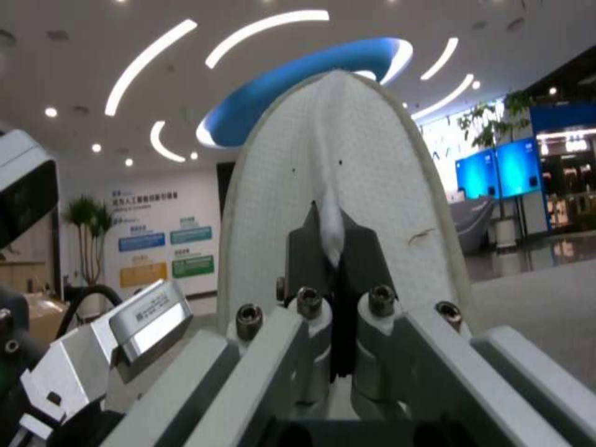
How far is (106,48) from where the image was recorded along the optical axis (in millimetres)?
3801

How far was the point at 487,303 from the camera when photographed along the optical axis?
224.5cm

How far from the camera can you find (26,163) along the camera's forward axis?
0.15m

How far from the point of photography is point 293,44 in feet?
14.10

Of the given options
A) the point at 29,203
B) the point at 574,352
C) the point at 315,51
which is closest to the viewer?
the point at 29,203

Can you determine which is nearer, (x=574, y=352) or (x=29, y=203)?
(x=29, y=203)

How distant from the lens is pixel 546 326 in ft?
5.21

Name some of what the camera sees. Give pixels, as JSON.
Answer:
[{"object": "slipper fabric", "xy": [336, 187]}]

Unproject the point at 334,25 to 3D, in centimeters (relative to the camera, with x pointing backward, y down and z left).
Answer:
(-413.0, -203.5, -48.4)

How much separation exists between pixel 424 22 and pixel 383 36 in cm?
57.5

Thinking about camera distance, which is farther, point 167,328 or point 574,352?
point 574,352

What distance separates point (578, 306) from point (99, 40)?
4997mm

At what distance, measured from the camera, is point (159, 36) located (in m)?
3.78

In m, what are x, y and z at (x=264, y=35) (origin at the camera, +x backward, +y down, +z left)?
(-4.098, -1.917, 0.474)

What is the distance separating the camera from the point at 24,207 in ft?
0.53

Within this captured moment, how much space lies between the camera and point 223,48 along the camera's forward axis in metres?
4.13

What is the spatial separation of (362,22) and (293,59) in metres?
1.05

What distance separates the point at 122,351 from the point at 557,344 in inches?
68.69
